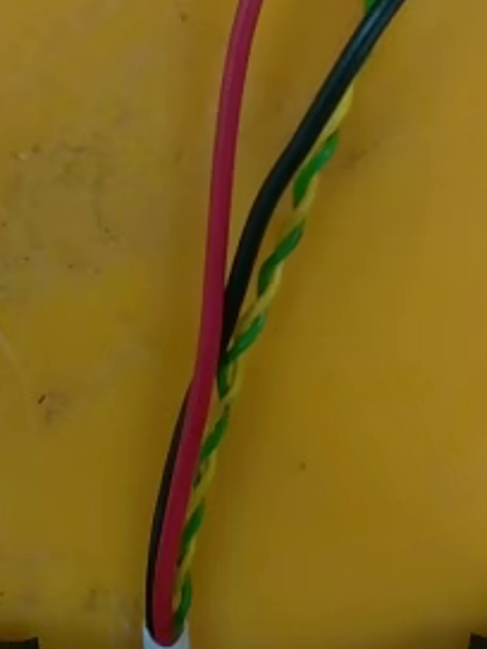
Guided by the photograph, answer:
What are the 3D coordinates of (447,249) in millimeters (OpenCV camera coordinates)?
(19, -7, 88)

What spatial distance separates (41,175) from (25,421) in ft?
0.084

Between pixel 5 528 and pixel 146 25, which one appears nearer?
pixel 146 25

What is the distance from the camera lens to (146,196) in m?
0.087

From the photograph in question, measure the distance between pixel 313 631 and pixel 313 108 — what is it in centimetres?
5.7

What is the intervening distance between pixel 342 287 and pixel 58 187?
2.8 centimetres

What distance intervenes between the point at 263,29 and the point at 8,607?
6.7 cm

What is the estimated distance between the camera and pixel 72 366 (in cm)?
9.4

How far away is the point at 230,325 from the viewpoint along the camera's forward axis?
3.58 inches

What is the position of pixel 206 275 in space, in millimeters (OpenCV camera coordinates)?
(-3, -5, 89)

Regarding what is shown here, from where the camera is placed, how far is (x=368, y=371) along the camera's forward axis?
93 millimetres

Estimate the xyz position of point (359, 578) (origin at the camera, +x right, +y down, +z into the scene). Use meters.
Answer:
(0.012, 0.026, 0.102)

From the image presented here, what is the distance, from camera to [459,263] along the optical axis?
0.291 feet

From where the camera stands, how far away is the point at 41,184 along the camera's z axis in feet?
0.286

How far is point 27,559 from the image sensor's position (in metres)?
0.103

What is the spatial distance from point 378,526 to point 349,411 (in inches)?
0.53

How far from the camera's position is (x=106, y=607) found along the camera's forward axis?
0.105 m

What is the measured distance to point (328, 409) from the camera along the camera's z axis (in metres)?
0.095

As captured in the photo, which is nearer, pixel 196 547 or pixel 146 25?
pixel 146 25
